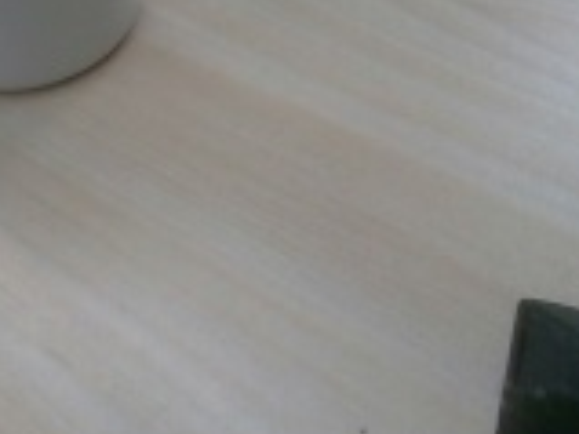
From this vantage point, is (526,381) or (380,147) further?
(380,147)

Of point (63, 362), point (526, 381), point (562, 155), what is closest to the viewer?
point (526, 381)

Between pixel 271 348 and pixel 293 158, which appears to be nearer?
pixel 271 348

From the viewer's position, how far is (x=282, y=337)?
0.17 metres

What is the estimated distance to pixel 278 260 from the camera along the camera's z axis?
0.19m

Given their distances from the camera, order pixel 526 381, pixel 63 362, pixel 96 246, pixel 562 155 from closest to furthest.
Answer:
pixel 526 381
pixel 63 362
pixel 96 246
pixel 562 155

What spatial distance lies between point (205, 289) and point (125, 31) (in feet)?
0.32

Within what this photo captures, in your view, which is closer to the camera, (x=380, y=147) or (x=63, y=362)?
(x=63, y=362)

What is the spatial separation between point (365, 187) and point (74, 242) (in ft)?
0.24

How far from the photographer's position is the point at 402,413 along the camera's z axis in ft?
0.54

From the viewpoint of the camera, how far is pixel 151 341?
17.3cm

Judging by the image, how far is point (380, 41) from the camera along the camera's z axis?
239 millimetres

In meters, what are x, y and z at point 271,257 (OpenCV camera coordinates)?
(-0.005, 0.010, 0.189)

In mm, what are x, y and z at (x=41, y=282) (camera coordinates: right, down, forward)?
(-59, 16, 183)

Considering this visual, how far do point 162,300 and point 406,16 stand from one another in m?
0.12

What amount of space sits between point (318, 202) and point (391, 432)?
6.2 centimetres

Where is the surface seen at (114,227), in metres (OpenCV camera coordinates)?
(-0.044, 0.003, 0.194)

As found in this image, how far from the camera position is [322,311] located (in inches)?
7.07

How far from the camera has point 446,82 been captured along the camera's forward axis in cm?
22.8

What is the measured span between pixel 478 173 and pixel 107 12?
0.359 feet

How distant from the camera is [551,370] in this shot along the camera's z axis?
0.308 ft

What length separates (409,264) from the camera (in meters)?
0.19

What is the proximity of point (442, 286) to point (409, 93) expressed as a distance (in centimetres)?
6.3
